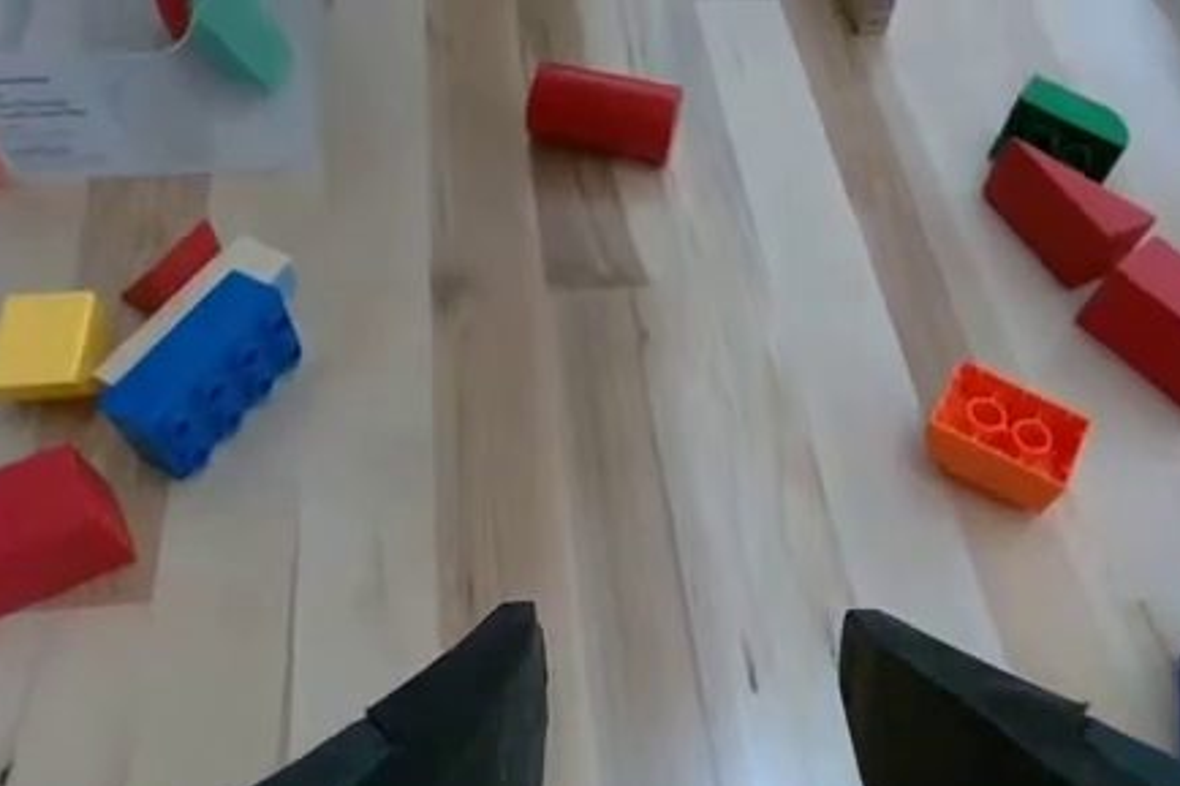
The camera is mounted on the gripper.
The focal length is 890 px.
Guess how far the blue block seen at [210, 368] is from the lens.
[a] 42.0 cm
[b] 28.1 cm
[b]
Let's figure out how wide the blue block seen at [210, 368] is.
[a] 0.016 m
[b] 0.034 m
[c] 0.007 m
[b]
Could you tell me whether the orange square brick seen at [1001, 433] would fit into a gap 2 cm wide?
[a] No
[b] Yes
[a]
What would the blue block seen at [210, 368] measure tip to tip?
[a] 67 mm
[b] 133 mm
[a]
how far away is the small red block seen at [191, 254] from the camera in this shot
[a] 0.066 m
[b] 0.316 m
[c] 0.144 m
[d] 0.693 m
[b]
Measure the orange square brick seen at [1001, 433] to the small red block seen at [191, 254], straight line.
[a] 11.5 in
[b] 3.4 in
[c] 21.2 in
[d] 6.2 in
[a]
